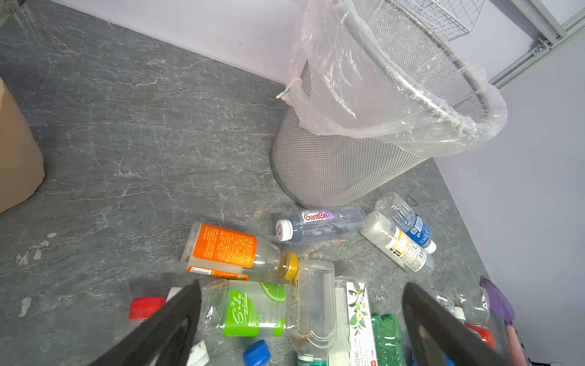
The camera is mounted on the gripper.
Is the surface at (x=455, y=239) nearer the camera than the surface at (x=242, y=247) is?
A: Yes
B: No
B
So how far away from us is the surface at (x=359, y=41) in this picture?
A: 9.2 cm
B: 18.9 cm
B
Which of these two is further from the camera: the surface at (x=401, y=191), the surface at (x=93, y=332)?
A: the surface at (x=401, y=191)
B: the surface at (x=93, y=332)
A
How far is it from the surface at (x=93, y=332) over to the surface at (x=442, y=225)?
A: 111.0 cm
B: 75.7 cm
B
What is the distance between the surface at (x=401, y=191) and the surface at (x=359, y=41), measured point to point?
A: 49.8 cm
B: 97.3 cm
A
